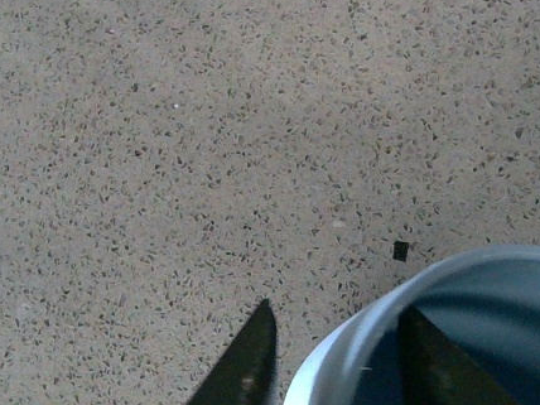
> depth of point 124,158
approximately 22.7 centimetres
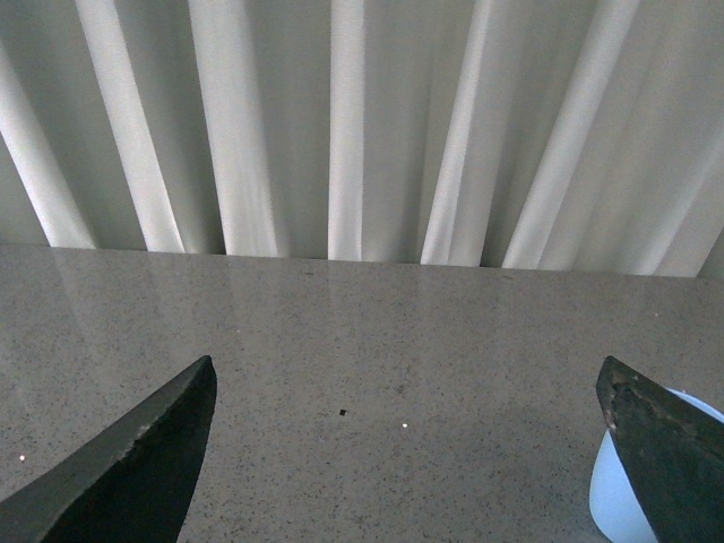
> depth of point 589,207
approximately 59.6 centimetres
